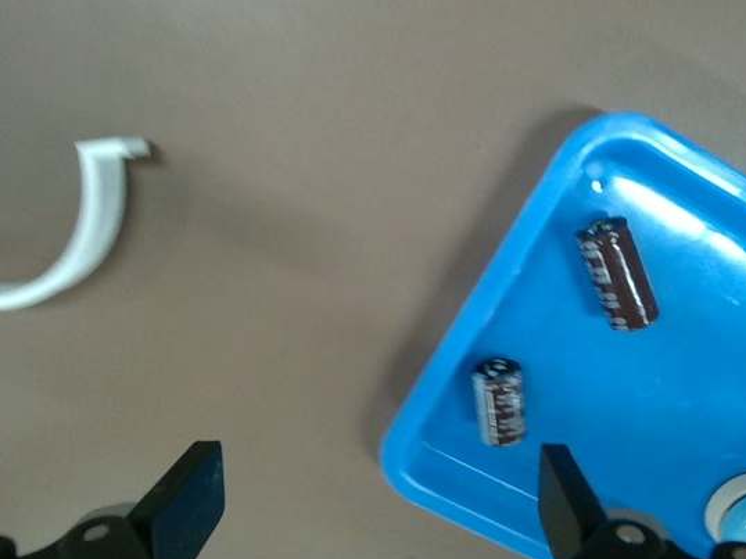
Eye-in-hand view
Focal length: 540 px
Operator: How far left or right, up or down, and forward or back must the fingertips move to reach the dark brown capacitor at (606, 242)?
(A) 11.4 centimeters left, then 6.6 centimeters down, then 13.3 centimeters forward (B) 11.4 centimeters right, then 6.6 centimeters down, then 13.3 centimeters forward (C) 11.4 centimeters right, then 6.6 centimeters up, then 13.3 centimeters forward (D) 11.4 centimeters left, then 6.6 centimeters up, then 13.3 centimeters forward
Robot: C
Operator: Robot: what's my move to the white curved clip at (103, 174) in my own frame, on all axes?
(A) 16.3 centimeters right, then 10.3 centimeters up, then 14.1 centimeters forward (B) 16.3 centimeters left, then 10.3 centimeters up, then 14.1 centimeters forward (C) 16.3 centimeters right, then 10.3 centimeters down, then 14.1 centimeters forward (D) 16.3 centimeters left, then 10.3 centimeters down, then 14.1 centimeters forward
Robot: B
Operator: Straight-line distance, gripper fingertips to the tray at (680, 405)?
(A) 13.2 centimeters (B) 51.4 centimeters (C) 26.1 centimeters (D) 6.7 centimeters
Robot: C
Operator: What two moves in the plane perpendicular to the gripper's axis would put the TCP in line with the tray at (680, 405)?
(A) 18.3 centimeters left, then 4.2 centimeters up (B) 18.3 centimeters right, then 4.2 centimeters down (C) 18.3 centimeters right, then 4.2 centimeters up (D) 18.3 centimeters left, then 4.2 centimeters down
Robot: B
